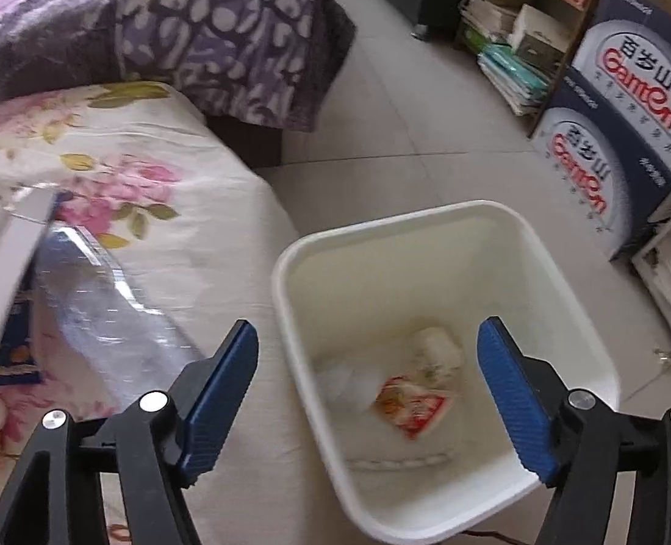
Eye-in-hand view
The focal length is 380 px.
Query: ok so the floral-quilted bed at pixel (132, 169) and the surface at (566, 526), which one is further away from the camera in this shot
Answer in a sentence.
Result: Seen from the camera, of the floral-quilted bed at pixel (132, 169) and the surface at (566, 526) the further one is the floral-quilted bed at pixel (132, 169).
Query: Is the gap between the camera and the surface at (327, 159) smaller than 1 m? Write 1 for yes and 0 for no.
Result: 1
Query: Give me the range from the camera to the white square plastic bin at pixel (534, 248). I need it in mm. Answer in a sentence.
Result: In camera coordinates, the white square plastic bin at pixel (534, 248) has a depth of 291 mm.
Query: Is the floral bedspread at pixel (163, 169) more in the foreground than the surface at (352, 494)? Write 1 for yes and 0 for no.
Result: 0
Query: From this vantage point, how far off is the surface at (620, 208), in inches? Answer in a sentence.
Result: The estimated depth of the surface at (620, 208) from the camera is 22.2 in.
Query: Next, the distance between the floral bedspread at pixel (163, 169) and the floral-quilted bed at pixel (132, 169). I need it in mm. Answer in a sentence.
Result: Going straight from the floral bedspread at pixel (163, 169) to the floral-quilted bed at pixel (132, 169) covers 31 mm.
